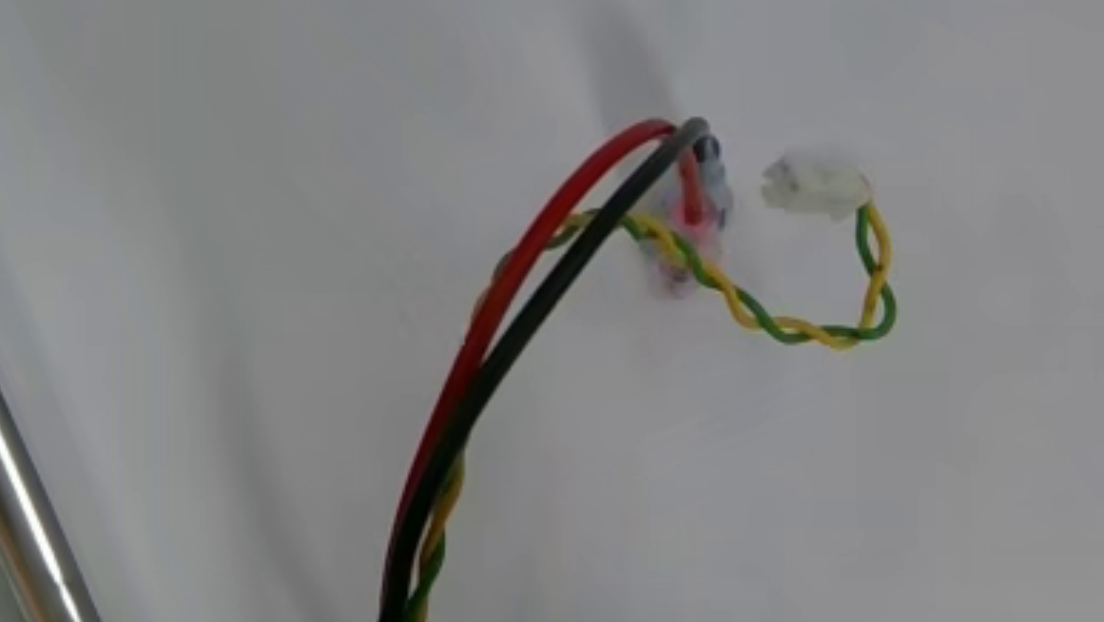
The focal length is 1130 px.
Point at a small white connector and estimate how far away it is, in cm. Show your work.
Pixel: (797, 178)
Edges: (766, 176), (871, 192)
Apparent span = √((871 - 766)² + (192 - 176)²) = 106 px
Real span ≈ 1.3 cm
Distance from the camera = focal length · real span / apparent span = 1130 · 1.3 / 106 = 13.9 cm
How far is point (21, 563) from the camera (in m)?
0.165
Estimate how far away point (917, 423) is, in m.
0.151
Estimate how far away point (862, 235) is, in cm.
14.4
